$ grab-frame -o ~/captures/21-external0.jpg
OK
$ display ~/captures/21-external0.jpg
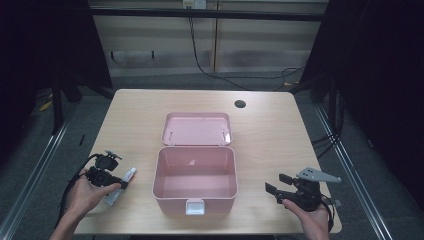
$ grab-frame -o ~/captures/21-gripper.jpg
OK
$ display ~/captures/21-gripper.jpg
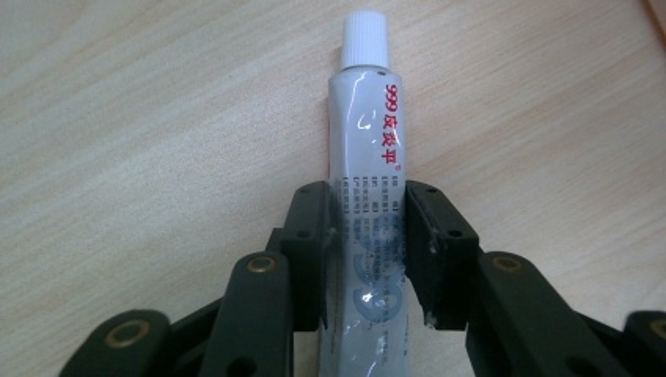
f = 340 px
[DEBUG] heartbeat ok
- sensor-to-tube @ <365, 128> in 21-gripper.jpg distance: 89 millimetres
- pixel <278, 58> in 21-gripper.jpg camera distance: 111 millimetres
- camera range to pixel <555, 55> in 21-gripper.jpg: 123 millimetres
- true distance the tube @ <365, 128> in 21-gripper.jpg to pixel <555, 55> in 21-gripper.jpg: 86 millimetres
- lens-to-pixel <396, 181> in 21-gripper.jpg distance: 90 millimetres
